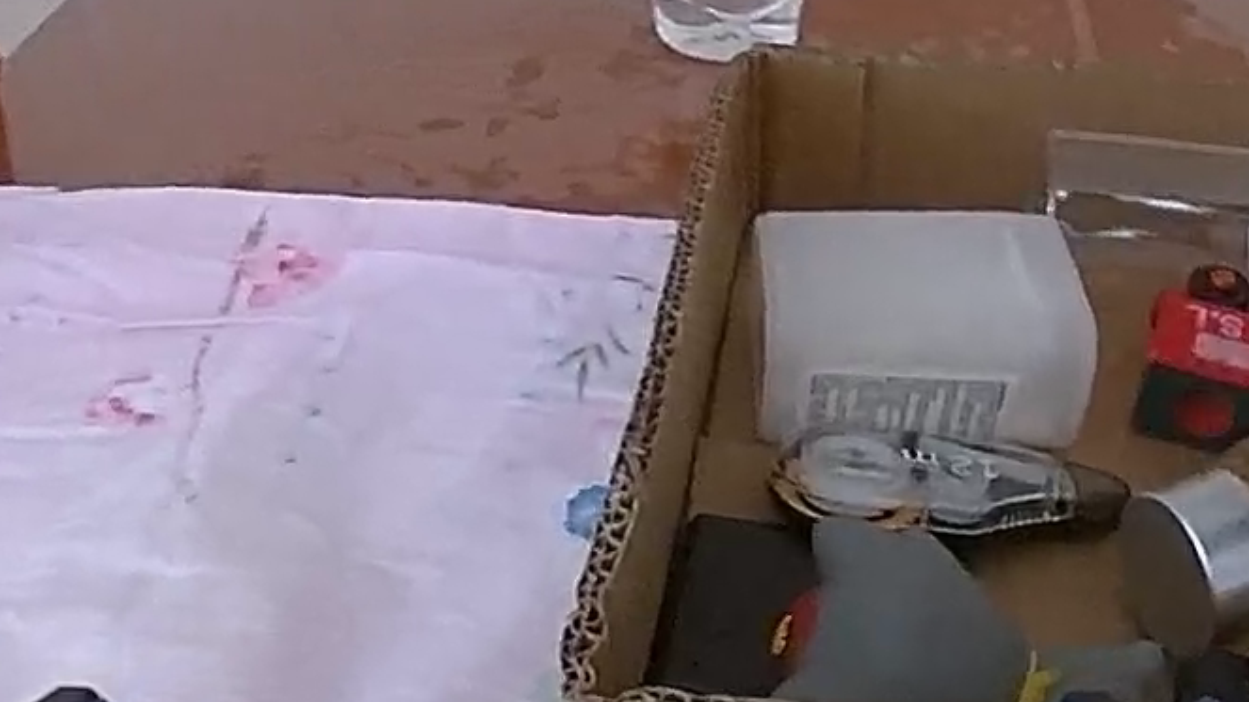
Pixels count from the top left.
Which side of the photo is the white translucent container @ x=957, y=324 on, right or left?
Right
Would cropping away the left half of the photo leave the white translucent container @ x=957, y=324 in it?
Yes
